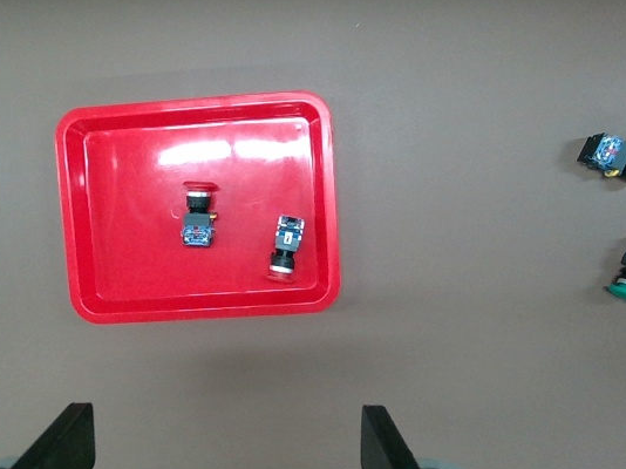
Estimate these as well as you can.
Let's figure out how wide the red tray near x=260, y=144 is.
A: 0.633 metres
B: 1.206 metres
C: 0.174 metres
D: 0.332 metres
D
